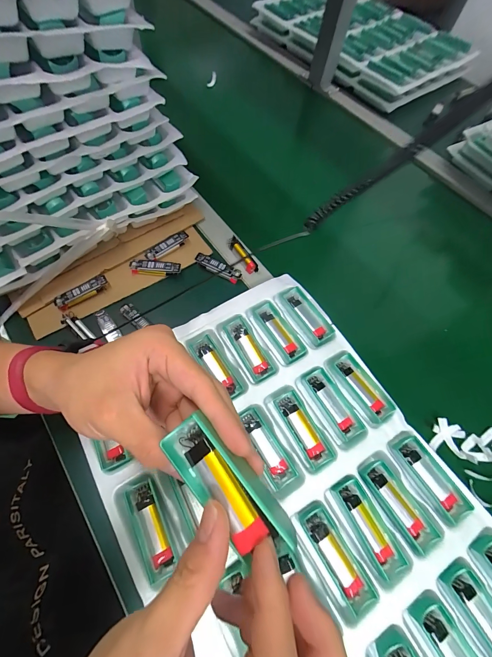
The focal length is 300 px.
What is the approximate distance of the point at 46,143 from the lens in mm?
294

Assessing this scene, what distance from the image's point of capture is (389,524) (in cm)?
30.3

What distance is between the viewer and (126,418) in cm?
16.2

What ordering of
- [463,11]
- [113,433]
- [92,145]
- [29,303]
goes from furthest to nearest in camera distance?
[463,11] > [29,303] > [92,145] > [113,433]

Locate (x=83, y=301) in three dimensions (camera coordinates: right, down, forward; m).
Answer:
(-0.217, -0.036, 0.383)

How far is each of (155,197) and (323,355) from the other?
311mm

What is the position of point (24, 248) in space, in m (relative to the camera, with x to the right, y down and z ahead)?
(-0.275, -0.099, 0.353)

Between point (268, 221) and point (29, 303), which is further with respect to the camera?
point (268, 221)

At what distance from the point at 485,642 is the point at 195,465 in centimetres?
32.2

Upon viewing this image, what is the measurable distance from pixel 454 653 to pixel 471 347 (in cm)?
83.7

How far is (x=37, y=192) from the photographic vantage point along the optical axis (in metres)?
0.324

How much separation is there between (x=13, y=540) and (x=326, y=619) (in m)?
0.243

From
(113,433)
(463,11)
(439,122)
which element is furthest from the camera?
(463,11)

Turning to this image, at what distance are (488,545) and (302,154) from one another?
2.881 ft

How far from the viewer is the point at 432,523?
0.306 m

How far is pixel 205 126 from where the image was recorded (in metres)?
0.699

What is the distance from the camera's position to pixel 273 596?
0.410 feet

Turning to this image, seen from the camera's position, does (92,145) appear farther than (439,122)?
No

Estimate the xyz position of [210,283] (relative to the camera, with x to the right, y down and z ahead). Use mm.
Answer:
(-53, -66, 427)

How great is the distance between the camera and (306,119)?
75.7cm

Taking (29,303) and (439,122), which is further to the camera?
(439,122)

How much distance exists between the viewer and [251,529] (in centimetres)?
14.4

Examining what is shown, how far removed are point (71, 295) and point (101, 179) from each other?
5.99 inches
